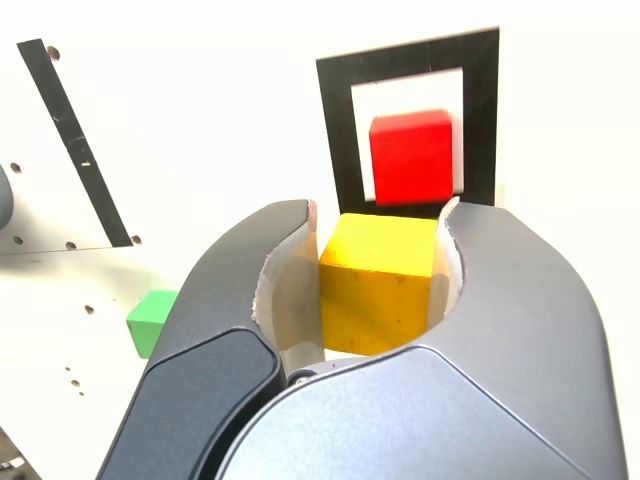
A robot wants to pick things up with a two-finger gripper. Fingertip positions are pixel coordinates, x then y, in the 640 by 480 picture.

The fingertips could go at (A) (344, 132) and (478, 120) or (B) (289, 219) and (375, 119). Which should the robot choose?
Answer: A

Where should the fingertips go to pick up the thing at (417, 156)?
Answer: [[355, 156], [468, 143]]

